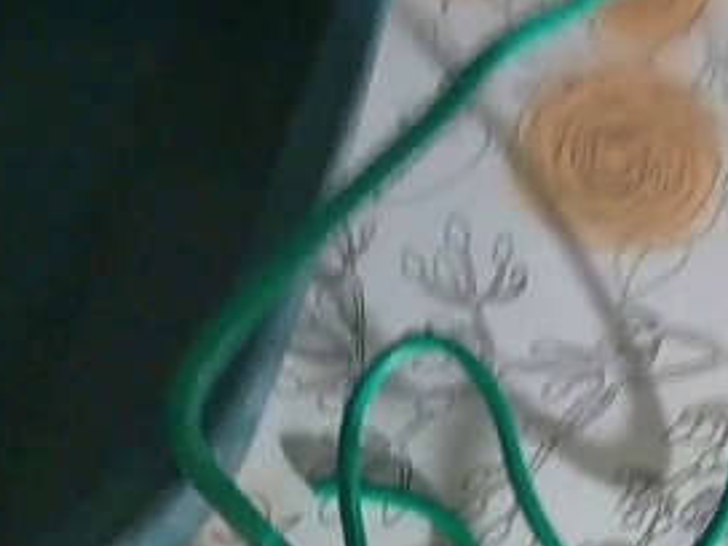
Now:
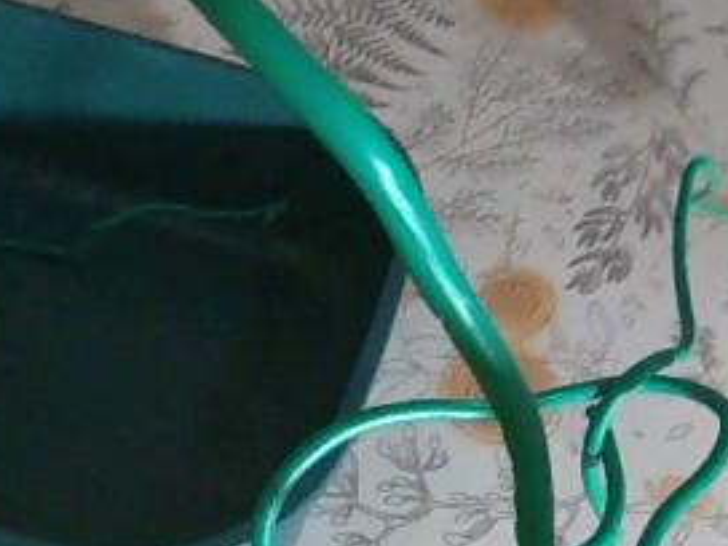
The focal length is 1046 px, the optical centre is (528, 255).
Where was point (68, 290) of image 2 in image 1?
out of view
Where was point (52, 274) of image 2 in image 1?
out of view
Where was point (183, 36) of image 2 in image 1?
out of view
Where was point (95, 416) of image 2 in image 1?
out of view
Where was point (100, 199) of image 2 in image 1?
out of view
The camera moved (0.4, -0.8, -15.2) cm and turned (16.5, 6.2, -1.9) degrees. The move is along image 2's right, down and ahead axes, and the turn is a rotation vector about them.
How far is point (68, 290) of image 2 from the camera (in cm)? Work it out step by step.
Same point in image 1: out of view, so can't triangulate
Depth ≈ 32.9 cm
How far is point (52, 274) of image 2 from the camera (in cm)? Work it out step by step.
Same point in image 1: out of view, so can't triangulate
Depth ≈ 33.2 cm
